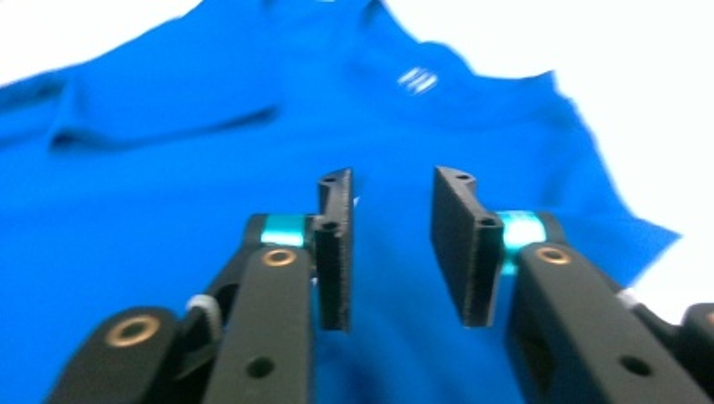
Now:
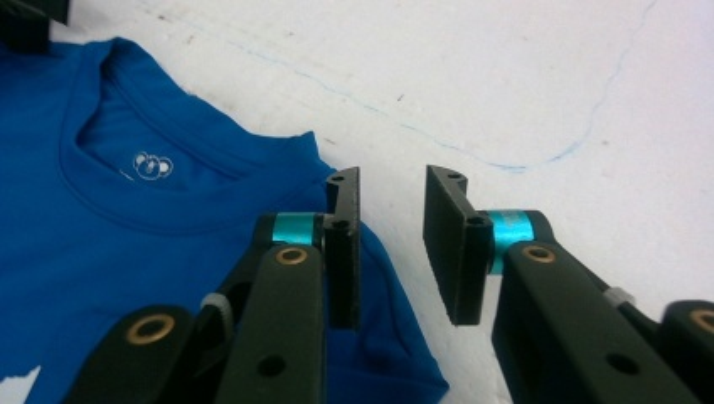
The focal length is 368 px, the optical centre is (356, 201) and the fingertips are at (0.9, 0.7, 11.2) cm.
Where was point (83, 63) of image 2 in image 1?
[348, 8]
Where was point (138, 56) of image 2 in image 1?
[387, 10]
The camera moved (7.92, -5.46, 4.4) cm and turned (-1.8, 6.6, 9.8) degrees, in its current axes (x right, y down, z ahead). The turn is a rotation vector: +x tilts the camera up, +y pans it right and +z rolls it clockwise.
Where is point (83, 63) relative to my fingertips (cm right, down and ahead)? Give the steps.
Match in image 1: (348, 8)
Lens distortion: small
Without the rotation = (348, 8) rotated by (1.8, -6.6, -9.8) degrees = (270, -2)
Shift in x = 270 - 83 = 187 px
Pixels from centre = 270 - 356 = -86 px
Depth = (focal length · move right - pixels from centre · move ahead) / shift = (368 · 7.92 - (-86) · 4.4) / 187 = (2914.56 - (-378.4)) / 187 = 3292.96 / 187 = 17.6 cm
Right of the camera ≈ -13.2 cm
Down from the camera ≈ -6.7 cm
From the fingertips = (right, down, depth) - fingertips = (-13.2, -6.7, 17.6) - (0.9, 0.7, 11.2) = (-14.1, -7.4, 6.4) cm
Between the fingers? no
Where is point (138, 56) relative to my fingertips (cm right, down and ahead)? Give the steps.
Match in image 1: (387, 10)
Lens distortion: small
Without the rotation = (387, 10) rotated by (1.8, -6.6, -9.8) degrees = (310, -4)
Shift in x = 310 - 138 = 172 px
Pixels from centre = 310 - 356 = -46 px
Depth = (focal length · move right - pixels from centre · move ahead) / shift = (368 · 7.92 - (-46) · 4.4) / 172 = (2914.56 - (-202.4)) / 172 = 3116.96 / 172 = 18.1 cm
Right of the camera = (x - centre x) · depth / focal length = (138 - 356) · 18.1 / 368 = -10.7 cm
Down from the camera = (y - centre y) · depth / focal length = (56 - 201) · 18.1 / 368 = -7.1 cm
From the fingertips = (right, down, depth) - fingertips = (-10.7, -7.1, 18.1) - (0.9, 0.7, 11.2) = (-11.6, -7.8, 6.9) cm
Between the fingers? no
